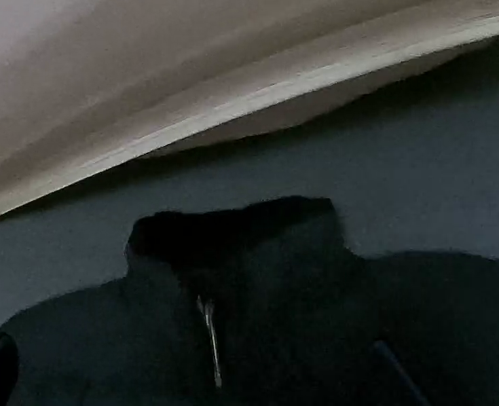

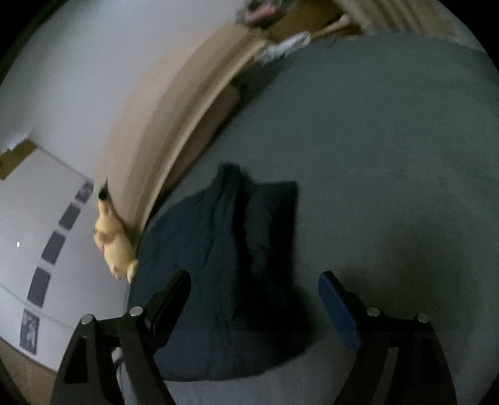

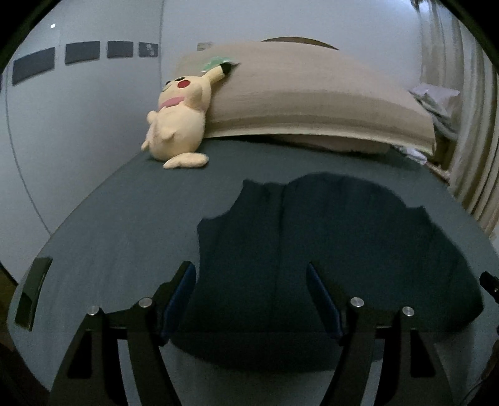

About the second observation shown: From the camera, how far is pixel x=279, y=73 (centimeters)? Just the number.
48.1

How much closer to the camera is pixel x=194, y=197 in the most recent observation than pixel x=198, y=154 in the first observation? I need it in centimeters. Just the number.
8.6

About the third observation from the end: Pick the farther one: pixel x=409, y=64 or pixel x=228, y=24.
pixel x=409, y=64

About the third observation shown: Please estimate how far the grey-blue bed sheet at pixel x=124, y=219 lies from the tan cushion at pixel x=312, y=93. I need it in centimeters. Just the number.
61.9

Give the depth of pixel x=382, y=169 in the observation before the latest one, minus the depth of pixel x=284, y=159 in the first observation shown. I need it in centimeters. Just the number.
-31.2

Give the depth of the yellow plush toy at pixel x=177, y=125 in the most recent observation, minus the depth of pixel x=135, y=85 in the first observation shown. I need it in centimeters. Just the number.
6.6

